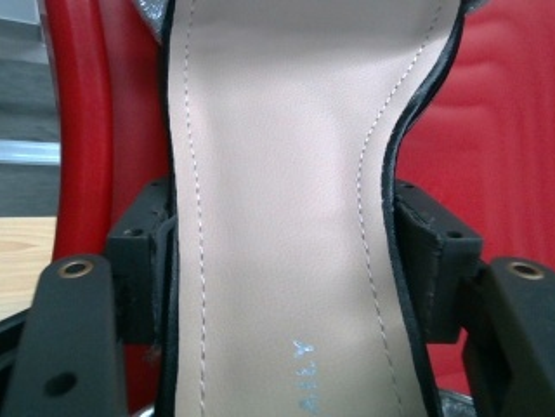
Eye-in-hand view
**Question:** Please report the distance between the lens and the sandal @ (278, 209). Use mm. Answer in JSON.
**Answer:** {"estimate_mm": 86}

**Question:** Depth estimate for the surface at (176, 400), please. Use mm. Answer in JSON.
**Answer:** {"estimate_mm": 71}

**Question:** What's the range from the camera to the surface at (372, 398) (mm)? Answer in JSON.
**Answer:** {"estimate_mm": 73}

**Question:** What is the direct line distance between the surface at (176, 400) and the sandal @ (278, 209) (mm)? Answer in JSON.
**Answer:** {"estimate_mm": 44}

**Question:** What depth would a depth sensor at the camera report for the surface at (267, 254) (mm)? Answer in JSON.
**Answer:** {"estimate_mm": 83}

